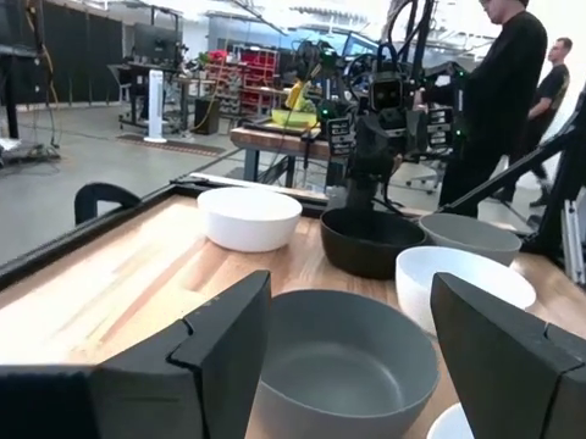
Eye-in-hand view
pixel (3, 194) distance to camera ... 305cm.
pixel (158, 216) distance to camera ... 68cm.
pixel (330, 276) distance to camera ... 54cm.
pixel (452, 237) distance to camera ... 67cm.
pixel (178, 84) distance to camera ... 496cm.
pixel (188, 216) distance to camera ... 70cm.
